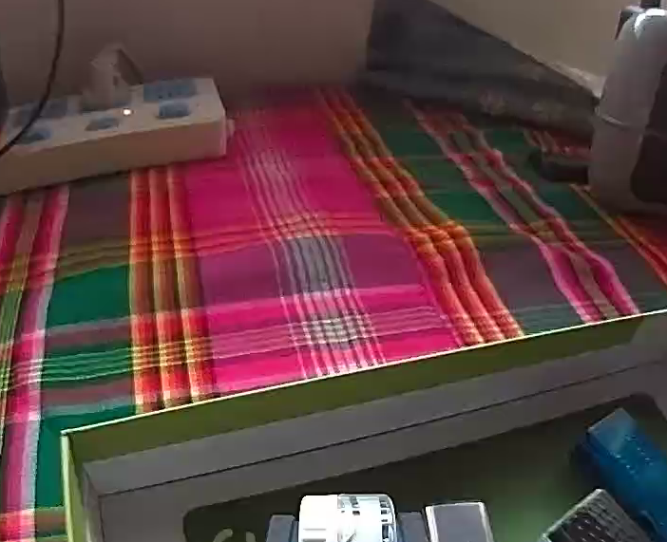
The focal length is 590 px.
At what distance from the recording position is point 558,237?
0.311 m

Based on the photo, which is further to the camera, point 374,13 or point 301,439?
point 374,13

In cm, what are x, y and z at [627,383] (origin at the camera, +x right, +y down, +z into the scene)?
(12.1, 4.2, 21.7)

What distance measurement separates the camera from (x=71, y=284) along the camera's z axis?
0.243 metres

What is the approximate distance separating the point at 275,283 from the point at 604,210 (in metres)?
0.224

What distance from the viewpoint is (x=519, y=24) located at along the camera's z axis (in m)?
0.444

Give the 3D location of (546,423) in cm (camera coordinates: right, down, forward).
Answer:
(8.0, 5.5, 20.3)

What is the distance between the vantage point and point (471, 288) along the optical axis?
0.264 meters

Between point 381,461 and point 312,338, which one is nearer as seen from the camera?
point 381,461

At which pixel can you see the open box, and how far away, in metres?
(390,382), 0.175 metres

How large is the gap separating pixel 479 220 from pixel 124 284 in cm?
18.3

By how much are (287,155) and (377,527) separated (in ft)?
0.909

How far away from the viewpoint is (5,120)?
32.1 centimetres

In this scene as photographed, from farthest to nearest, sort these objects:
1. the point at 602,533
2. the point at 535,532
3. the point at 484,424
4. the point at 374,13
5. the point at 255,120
the point at 374,13, the point at 255,120, the point at 484,424, the point at 535,532, the point at 602,533

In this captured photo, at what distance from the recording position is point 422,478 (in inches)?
7.09

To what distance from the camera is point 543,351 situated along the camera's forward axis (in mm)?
191

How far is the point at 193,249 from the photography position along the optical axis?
0.269m

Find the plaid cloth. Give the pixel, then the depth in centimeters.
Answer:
[247,230], 28.3 centimeters

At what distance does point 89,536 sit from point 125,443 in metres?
0.029
